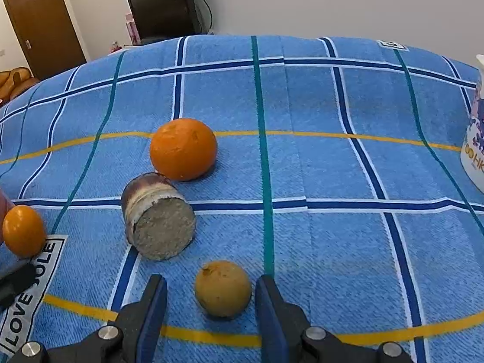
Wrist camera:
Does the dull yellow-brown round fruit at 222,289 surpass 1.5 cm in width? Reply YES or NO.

YES

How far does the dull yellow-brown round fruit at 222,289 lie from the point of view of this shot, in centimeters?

10.9 cm

